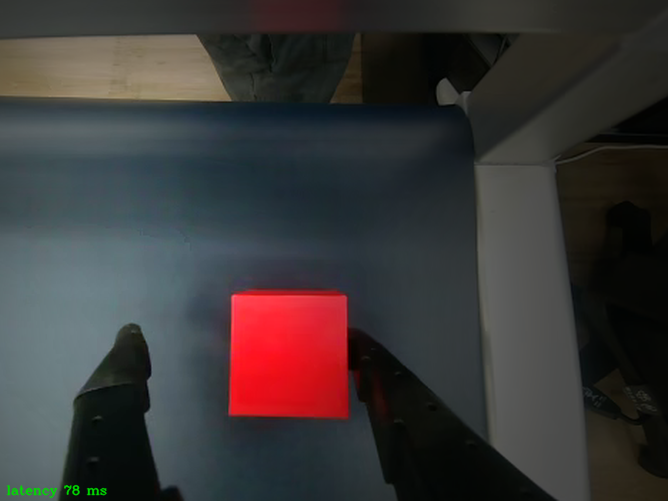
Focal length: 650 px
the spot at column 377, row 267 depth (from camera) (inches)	8.0
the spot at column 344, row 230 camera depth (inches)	8.1
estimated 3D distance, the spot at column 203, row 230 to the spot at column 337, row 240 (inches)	1.7
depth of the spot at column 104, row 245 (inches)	7.8
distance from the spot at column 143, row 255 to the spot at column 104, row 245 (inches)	0.5
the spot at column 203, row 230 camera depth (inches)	7.9
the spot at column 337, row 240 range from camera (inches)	8.0
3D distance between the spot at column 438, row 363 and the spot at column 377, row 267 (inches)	1.4
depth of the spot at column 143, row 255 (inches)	7.8
